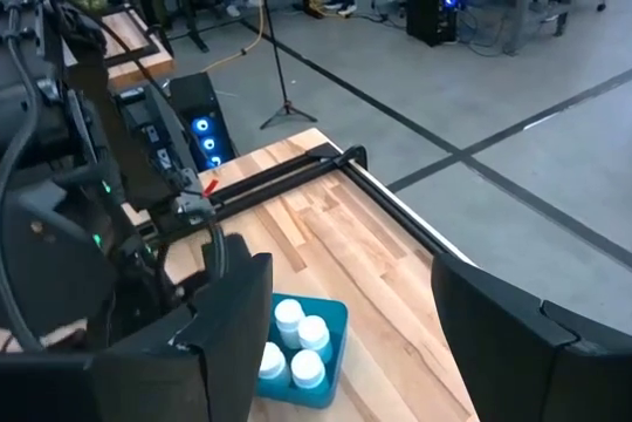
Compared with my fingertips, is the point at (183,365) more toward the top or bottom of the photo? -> The point at (183,365) is closer to the bottom edge than the fingertips.
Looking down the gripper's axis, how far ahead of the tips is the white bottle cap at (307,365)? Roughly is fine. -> 26 centimetres or so.
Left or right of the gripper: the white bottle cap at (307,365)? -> Confirmed: left.
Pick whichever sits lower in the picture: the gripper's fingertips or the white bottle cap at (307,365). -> The white bottle cap at (307,365) is lower in the picture.
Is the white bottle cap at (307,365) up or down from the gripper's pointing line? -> Move down.
